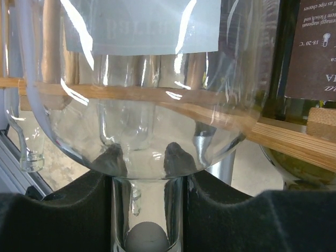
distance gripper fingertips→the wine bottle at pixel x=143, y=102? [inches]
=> 3.0
